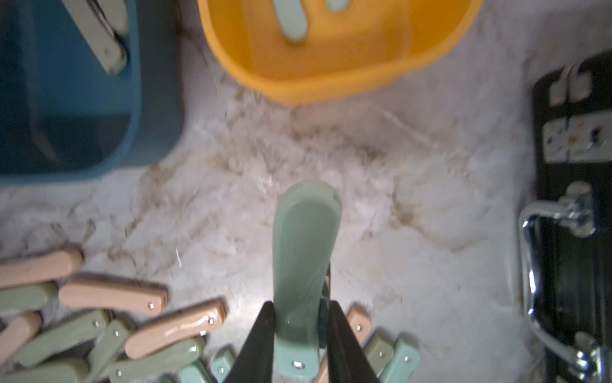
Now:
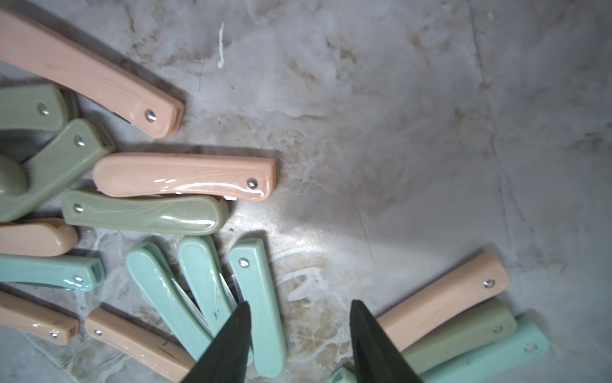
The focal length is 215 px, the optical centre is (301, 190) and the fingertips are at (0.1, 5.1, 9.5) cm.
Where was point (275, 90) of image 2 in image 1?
[210, 267]
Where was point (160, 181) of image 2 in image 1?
[162, 338]
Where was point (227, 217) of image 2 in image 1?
[205, 345]
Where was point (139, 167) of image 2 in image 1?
[150, 335]
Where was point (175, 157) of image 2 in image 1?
[168, 321]
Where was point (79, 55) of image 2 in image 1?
[111, 290]
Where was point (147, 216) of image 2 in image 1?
[159, 362]
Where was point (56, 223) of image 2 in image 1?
out of view
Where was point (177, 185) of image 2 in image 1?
[172, 337]
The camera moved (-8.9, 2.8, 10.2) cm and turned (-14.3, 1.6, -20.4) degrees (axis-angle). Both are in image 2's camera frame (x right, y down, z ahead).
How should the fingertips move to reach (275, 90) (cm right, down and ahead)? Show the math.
In image 1: (210, 267)
Lens distortion: small, but non-square pixels can throw off triangulation
Depth by eye ~ 10.6 cm
Right of the camera ~ -1.2 cm
Down from the camera ~ -4.6 cm
From the fingertips = (right, down, depth) - fingertips = (-1.2, -4.6, 10.6) - (0.1, 5.1, 9.5) = (-1.3, -9.7, 1.1) cm
If I closed now, would that point be between the fingertips? no
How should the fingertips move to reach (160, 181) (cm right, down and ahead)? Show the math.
In image 1: (162, 338)
Lens distortion: small, but non-square pixels can throw off triangulation
Depth by eye ~ 11.3 cm
Right of the camera = (x - centre x) * depth / focal length = (160 - 301) * 11.3 / 215 = -7.4 cm
Down from the camera = (y - centre y) * depth / focal length = (181 - 190) * 11.3 / 215 = -0.5 cm
From the fingertips = (right, down, depth) - fingertips = (-7.4, -0.5, 11.3) - (0.1, 5.1, 9.5) = (-7.5, -5.6, 1.8) cm
If I closed now, would that point be between the fingertips? no
